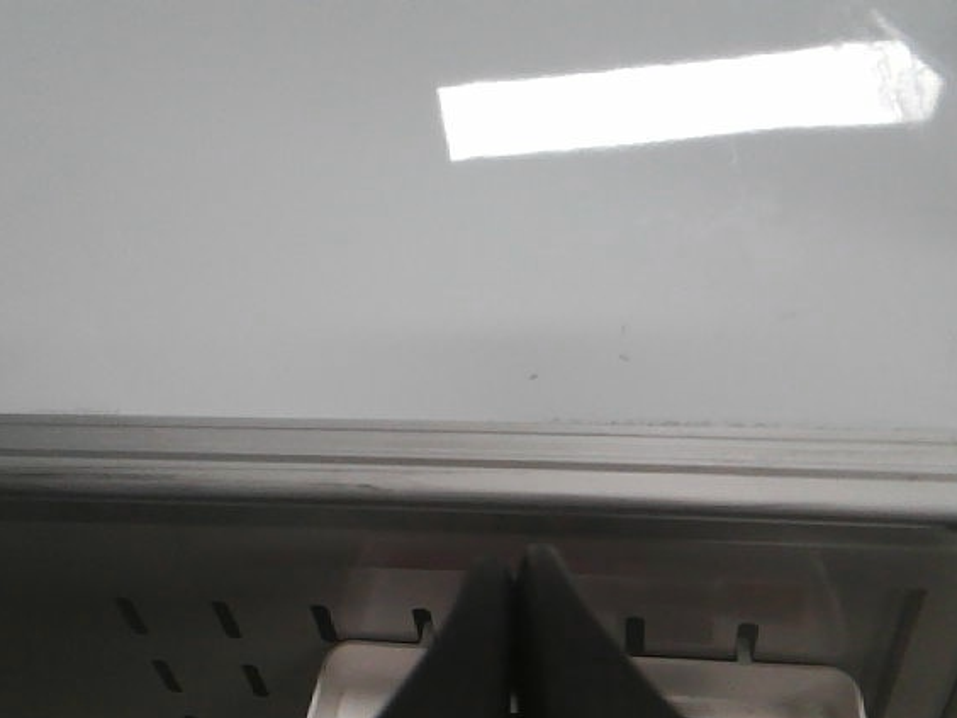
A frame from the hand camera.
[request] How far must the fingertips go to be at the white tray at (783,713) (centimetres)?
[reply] 24.0
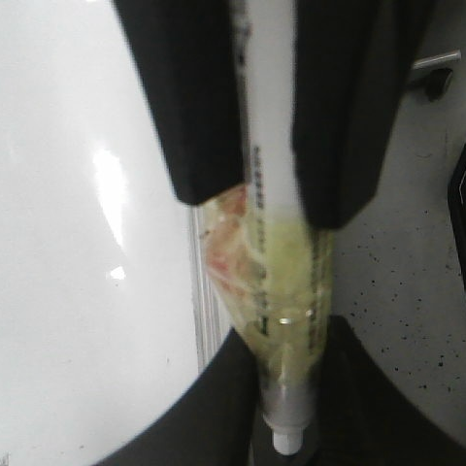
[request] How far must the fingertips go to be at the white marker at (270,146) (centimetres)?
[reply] 5.9
